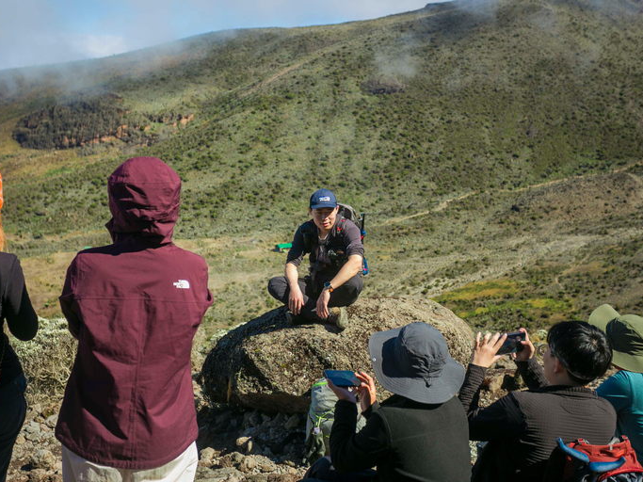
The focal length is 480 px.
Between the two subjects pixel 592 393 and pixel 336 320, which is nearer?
pixel 592 393

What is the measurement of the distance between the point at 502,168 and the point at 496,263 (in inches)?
916

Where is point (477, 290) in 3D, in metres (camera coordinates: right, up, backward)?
(6.74, -2.13, -20.66)

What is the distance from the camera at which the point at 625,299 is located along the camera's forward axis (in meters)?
16.8

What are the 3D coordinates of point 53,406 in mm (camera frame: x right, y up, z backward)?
(-3180, -1958, -5638)

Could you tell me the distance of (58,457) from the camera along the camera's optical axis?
451cm

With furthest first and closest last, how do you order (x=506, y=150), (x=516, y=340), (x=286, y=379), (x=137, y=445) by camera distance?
(x=506, y=150)
(x=286, y=379)
(x=516, y=340)
(x=137, y=445)

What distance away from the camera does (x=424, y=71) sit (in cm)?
5681

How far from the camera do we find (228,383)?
5.00 metres

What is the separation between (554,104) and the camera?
51521mm

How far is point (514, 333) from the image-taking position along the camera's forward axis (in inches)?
116

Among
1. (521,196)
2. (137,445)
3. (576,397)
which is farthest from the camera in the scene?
(521,196)

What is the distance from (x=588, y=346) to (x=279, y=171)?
138 feet

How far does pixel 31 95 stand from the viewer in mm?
75489

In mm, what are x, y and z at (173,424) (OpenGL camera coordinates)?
(-616, -763, -1986)

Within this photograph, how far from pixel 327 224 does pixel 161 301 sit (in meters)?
2.62

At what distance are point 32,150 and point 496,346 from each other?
69.5 metres

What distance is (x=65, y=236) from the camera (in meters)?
32.7

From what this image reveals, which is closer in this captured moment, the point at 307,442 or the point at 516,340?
the point at 516,340

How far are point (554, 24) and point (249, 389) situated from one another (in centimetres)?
7082

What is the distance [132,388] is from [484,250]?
2941cm

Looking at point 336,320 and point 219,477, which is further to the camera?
point 336,320

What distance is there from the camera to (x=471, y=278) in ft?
75.6
